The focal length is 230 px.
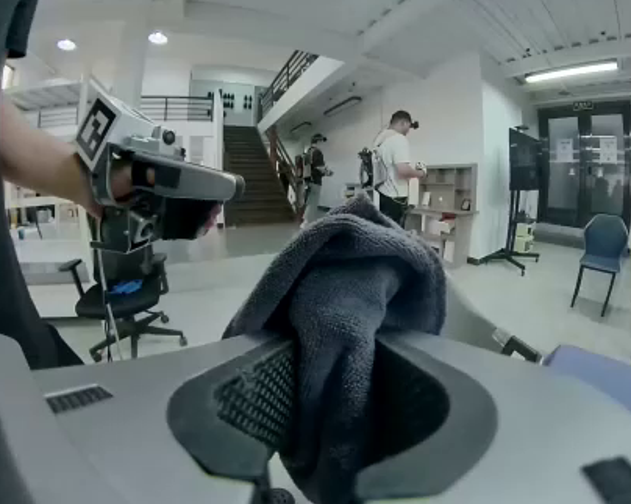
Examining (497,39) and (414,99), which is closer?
(497,39)

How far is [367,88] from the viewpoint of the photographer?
3.856 meters

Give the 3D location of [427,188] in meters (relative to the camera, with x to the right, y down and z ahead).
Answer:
(1.710, -0.945, 3.296)

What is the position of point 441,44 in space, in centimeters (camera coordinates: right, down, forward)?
(165.1, -269.7, 213.5)

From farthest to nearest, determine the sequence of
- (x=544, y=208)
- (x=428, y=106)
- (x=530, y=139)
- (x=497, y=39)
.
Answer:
(x=544, y=208) > (x=428, y=106) > (x=530, y=139) > (x=497, y=39)

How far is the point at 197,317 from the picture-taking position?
1951 mm

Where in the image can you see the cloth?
(345, 272)

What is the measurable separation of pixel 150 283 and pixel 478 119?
383.3 cm

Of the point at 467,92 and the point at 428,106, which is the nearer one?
the point at 467,92

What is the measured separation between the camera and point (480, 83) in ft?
7.084

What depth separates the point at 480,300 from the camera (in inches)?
79.66

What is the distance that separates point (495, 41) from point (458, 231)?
8.592 ft

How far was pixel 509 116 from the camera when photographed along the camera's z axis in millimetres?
2617

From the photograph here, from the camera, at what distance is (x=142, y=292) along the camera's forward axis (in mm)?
1361

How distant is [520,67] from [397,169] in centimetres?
283.3

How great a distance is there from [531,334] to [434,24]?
3.307m

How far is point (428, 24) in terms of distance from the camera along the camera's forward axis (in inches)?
69.85

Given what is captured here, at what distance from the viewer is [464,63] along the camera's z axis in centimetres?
224.0
